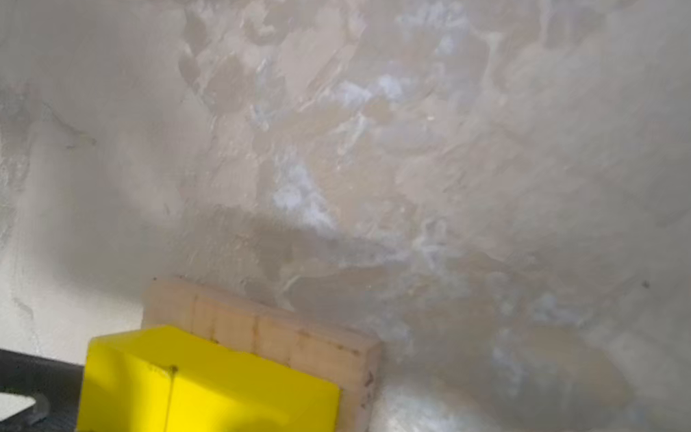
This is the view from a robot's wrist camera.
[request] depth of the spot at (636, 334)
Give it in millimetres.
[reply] ~113 millimetres
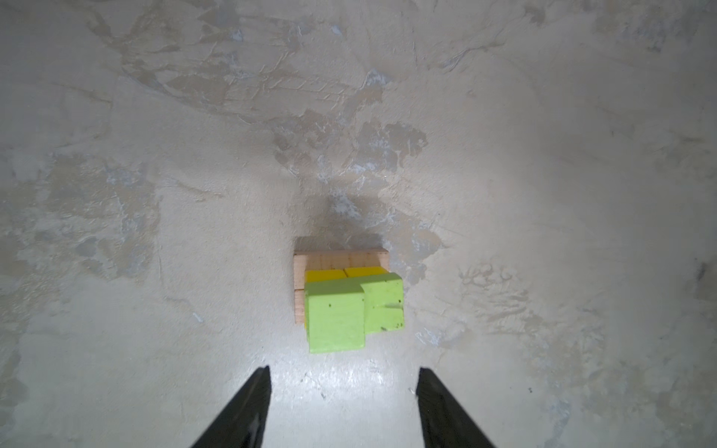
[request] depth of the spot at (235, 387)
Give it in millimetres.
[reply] ~200 millimetres
